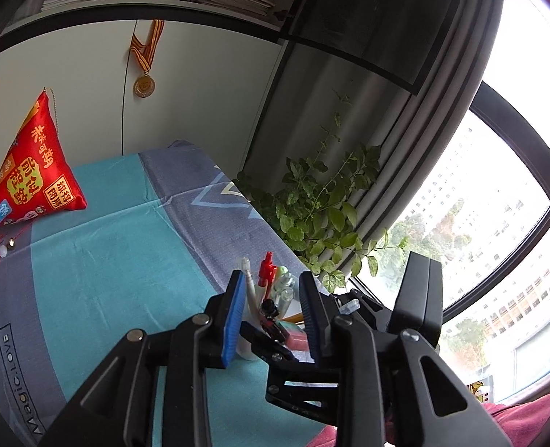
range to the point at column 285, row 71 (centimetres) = 74
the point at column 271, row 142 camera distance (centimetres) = 91
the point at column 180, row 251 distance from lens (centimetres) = 30
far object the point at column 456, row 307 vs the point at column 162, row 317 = point at column 456, row 307
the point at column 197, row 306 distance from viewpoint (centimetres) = 25
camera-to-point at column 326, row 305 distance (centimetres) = 9
